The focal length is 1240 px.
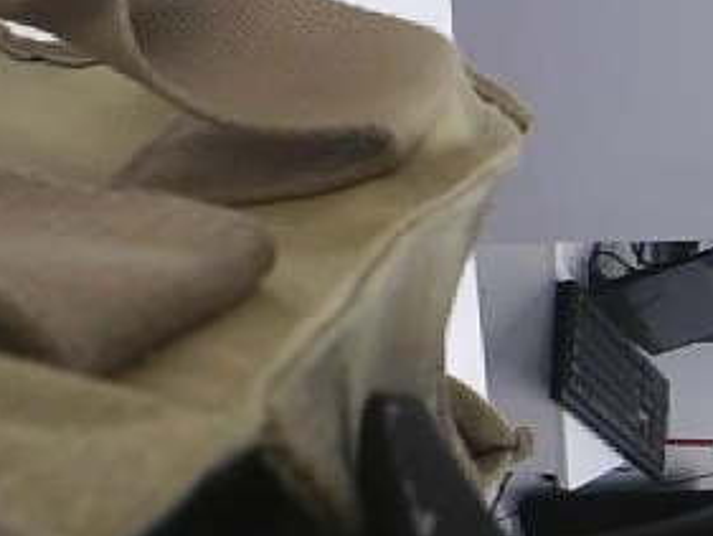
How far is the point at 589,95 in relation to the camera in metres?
1.091

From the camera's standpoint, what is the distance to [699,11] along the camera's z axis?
40.76 inches

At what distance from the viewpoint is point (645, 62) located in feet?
3.491

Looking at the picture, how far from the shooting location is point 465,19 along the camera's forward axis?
1119mm

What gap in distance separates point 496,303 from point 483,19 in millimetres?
260

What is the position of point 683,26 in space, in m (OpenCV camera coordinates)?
(0.274, -0.202, 1.043)

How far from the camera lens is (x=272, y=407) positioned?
9.8 cm

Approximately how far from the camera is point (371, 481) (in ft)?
0.338

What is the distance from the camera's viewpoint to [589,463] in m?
1.328

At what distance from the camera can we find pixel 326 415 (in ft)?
0.354

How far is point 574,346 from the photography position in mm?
1244

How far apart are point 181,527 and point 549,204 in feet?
3.492

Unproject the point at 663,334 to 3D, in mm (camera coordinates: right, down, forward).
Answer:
(335, 70, 1391)

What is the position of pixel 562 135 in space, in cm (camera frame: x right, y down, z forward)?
(18.3, -11.8, 111.0)
